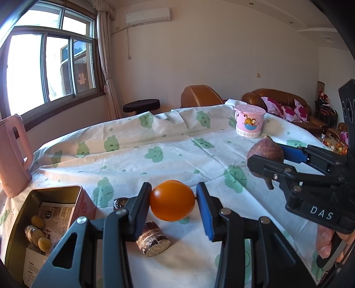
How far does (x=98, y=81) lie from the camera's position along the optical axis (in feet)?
5.791

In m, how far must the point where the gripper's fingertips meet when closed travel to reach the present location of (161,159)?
0.168

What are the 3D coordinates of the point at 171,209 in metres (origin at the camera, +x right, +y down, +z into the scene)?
(-0.001, 0.044, 0.097)

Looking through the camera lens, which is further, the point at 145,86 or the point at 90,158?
the point at 145,86

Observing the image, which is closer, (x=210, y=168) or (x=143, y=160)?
(x=210, y=168)

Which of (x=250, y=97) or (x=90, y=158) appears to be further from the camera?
(x=250, y=97)

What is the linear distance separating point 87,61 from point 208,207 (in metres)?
2.486

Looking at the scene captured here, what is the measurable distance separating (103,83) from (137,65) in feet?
2.237

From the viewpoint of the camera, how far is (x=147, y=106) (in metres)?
1.902

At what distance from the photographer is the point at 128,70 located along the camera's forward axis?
204.3cm

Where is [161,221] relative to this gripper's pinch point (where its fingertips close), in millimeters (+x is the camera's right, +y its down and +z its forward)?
(-17, 59, 35)

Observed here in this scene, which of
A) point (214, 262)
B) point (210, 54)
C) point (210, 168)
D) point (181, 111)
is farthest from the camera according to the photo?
point (210, 54)

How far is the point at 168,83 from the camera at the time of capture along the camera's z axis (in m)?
2.199

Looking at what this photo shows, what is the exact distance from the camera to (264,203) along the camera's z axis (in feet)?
0.539

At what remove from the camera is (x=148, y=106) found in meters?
1.909

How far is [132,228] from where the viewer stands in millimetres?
67

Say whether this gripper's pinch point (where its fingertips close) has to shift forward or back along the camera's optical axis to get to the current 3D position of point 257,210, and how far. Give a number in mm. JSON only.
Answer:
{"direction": "forward", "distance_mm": 26}

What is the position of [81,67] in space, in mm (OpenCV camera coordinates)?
(-1382, -1258, 1389)

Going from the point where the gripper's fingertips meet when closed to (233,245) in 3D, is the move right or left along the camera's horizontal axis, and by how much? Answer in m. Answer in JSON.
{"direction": "right", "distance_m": 0.029}

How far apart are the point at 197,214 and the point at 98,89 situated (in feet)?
7.738

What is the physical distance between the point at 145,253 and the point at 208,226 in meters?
0.085

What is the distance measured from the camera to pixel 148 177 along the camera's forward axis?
243mm

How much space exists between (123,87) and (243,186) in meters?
2.572

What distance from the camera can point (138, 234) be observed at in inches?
2.69

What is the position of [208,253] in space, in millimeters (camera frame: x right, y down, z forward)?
(40, 116, 120)

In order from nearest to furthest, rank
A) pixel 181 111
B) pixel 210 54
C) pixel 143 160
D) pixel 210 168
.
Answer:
pixel 210 168 < pixel 143 160 < pixel 181 111 < pixel 210 54

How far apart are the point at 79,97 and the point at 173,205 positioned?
190.7cm
